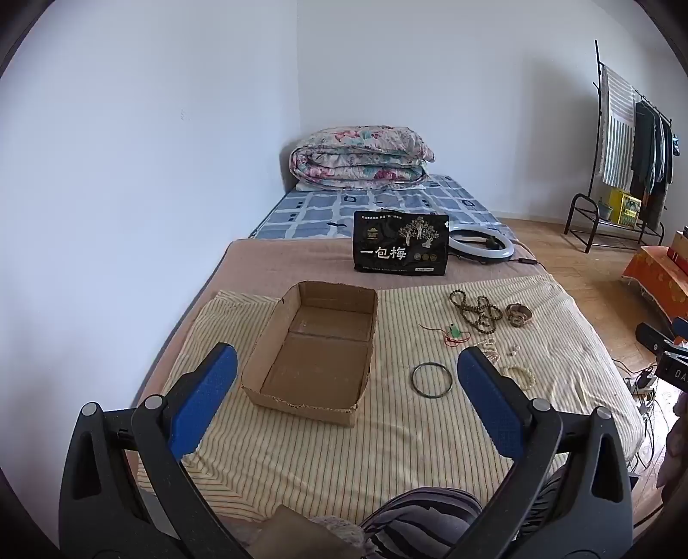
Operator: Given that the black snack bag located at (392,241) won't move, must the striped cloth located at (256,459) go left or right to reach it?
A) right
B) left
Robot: A
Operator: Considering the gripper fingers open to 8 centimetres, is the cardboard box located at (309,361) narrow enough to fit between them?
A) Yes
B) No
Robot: B
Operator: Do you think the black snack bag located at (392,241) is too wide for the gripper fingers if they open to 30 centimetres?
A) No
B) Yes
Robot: A
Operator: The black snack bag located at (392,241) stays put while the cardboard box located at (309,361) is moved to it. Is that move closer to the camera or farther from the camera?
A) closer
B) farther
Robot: B
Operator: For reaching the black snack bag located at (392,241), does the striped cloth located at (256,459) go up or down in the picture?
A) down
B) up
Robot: B
